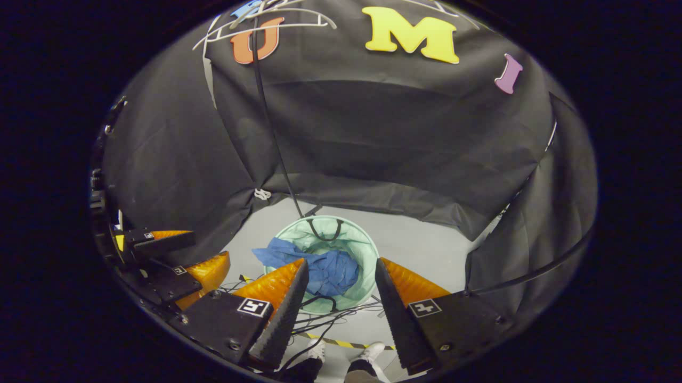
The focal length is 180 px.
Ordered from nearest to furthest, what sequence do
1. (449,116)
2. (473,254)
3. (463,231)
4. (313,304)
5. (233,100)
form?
(313,304) → (449,116) → (233,100) → (473,254) → (463,231)

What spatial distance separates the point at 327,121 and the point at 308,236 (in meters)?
0.557

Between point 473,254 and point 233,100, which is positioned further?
point 473,254

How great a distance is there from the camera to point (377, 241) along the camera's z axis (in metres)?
1.029

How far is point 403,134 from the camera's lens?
2.158ft

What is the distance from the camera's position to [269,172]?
112.9 cm

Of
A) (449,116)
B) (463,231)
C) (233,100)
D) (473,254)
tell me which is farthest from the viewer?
(463,231)

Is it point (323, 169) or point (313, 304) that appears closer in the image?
point (313, 304)

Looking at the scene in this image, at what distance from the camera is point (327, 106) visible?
609 mm

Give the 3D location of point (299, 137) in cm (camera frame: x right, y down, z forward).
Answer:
(-21.2, -32.4, 77.0)

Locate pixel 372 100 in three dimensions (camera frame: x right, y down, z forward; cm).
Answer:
(11.7, -41.9, 55.4)

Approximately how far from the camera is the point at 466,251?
2.862 feet

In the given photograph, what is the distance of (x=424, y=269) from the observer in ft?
2.785

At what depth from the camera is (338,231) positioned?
64.4cm

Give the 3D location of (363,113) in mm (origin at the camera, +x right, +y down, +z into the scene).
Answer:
(86, -378, 612)

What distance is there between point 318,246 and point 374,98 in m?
0.734

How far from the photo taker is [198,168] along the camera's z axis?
74.4cm

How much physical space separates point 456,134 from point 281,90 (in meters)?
0.797

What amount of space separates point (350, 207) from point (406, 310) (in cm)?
112.8

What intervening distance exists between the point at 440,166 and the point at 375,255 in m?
0.590

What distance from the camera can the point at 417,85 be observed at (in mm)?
456

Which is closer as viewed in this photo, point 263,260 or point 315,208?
point 263,260

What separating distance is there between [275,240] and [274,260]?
0.083 m
